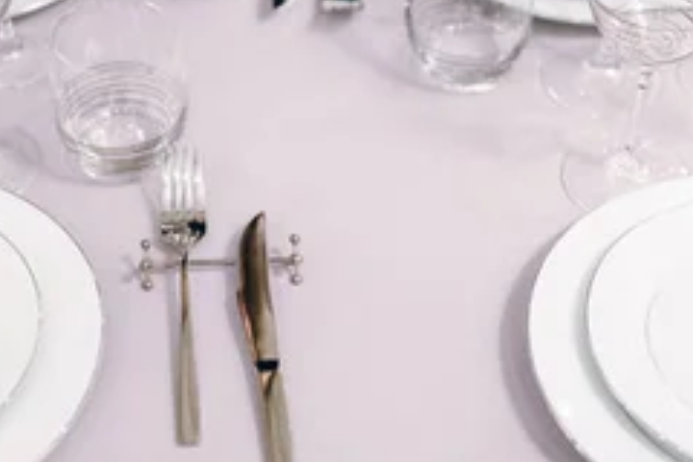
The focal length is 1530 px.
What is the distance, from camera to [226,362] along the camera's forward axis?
836 mm

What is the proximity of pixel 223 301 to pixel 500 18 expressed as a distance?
31 cm

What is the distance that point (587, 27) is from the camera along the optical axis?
3.45 feet

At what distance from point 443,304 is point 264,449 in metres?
0.14

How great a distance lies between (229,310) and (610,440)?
0.22 meters

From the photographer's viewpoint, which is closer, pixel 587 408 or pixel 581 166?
pixel 587 408

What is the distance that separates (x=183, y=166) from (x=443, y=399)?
22 cm

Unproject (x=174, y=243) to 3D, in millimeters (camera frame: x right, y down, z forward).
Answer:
(-100, 7, 891)

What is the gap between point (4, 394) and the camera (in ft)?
2.59

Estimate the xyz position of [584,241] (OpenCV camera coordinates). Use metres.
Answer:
(0.14, 0.01, 0.89)

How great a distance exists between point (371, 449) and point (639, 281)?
19 centimetres

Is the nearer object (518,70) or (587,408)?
(587,408)

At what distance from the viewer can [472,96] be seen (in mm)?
999

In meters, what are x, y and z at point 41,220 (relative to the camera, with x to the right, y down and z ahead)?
(-0.18, -0.01, 0.88)

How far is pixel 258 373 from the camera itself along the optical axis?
83 cm

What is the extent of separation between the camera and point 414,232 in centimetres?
91

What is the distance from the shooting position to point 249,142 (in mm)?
962

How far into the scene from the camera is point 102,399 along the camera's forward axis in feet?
2.68

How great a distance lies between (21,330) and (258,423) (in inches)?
5.4

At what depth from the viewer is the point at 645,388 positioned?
31.6 inches

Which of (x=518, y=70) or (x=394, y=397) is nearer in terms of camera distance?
(x=394, y=397)
